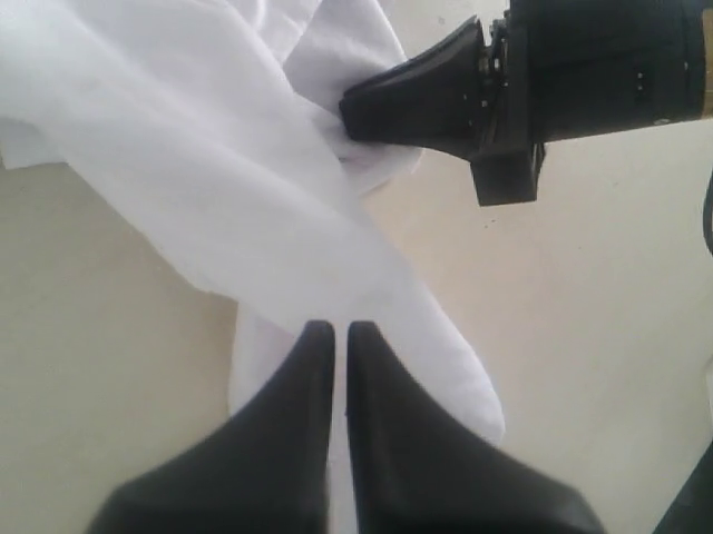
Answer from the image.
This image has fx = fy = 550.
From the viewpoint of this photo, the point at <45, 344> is 21 cm away.
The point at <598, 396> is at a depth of 34 cm.
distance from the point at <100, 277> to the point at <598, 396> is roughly 29 cm
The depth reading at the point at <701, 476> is 38 cm.
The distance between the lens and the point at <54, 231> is 21 cm.
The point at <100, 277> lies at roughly 22 cm from the camera.
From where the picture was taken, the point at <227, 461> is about 7 cm away.
